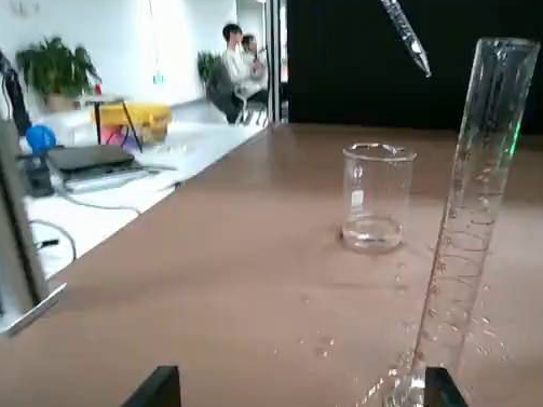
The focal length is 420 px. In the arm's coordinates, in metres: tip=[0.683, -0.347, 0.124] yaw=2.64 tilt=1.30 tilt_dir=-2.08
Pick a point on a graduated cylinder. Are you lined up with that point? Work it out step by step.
Graduated cylinder: pixel (471, 209)
Where the gripper would land, going straight down: below the picture
Gap right in the picture ≈ 0.081 m
Gap up in the picture ≈ 0.081 m
Picture right, in the arm's axes = (cos(yaw), sin(yaw)) = (cos(2.64), sin(2.64)) = (-0.877, 0.481)
Picture up, in the arm's axes = (-sin(yaw), cos(yaw)) = (-0.481, -0.877)
Move = gap right × picture right + gap up × picture up = 0.081 × (-0.877, 0.481) + 0.081 × (-0.481, -0.877) = (-0.110, -0.032) m
Target = tip + move = (0.683, -0.347) + (-0.110, -0.032) = (0.573, -0.379) m
Distance to move = √((-0.110)² + (-0.032)²) = 0.115 m
Lined up (within 0.02 m)? 0.115 ≥ 0.02, so no
